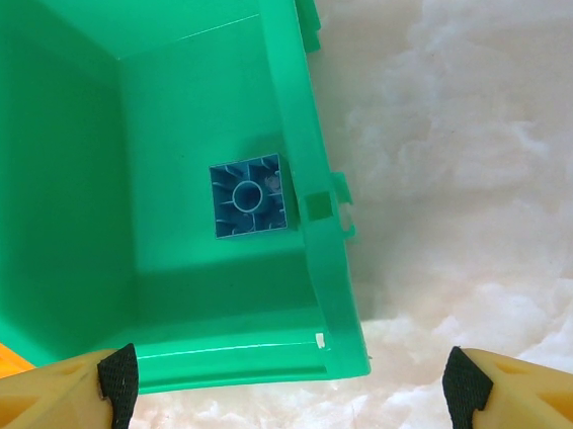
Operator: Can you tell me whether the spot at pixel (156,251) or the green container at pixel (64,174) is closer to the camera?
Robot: the green container at pixel (64,174)
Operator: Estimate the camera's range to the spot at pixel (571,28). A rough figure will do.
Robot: 165 mm
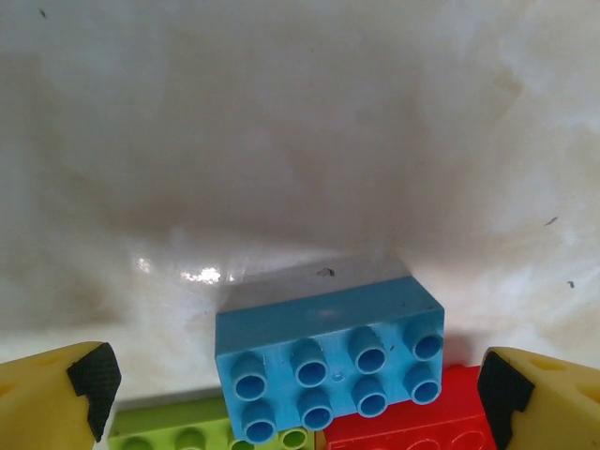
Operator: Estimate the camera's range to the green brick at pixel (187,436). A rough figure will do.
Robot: 113 mm
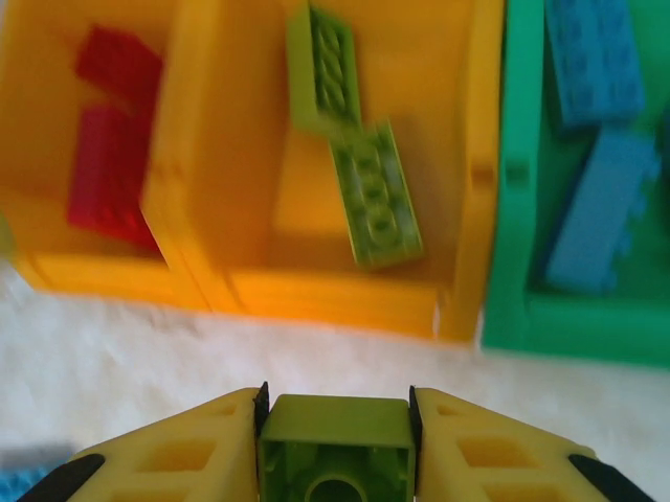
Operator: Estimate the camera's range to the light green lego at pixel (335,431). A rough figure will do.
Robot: 80 mm
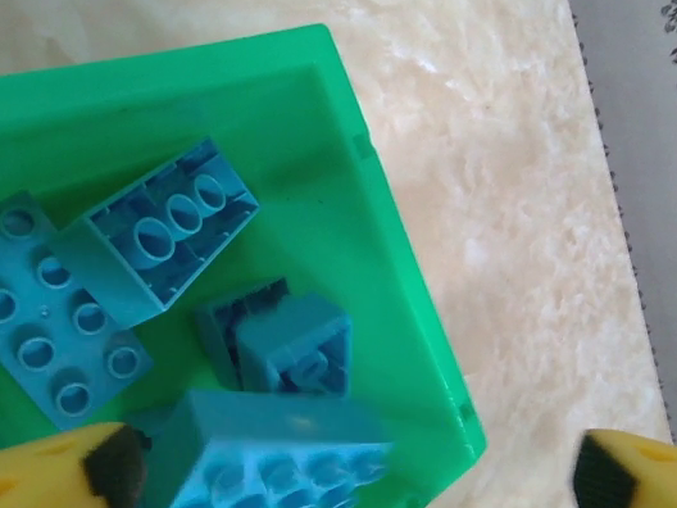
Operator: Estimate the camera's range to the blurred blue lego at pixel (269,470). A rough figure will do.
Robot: 133 mm
